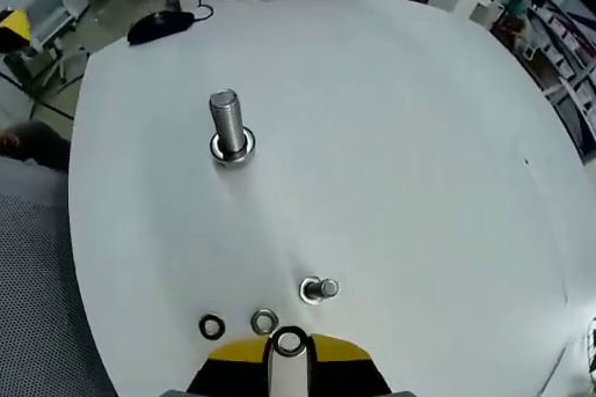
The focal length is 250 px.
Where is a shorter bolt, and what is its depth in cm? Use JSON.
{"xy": [318, 289], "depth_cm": 16.3}
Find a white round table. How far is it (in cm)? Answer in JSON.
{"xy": [415, 139], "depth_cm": 21.4}
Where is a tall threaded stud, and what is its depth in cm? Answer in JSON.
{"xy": [229, 125], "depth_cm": 15.1}
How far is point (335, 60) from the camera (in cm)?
23.9
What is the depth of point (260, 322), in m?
0.17
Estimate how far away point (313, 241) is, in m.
0.18
